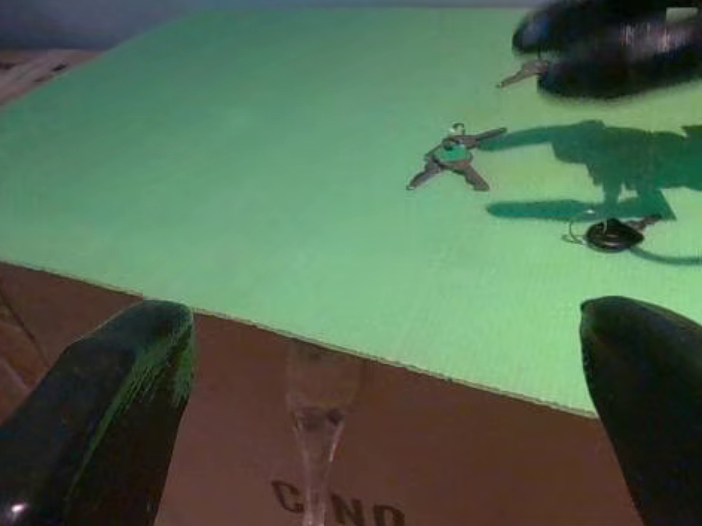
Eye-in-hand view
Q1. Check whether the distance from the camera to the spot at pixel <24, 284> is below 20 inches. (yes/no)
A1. Yes.

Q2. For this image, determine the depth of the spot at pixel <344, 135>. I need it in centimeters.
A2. 39.7

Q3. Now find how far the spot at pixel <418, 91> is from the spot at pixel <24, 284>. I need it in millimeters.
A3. 292

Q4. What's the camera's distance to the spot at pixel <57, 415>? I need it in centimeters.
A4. 6.4

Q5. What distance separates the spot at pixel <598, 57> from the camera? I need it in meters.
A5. 0.248

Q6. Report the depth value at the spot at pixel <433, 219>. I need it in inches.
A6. 12.3

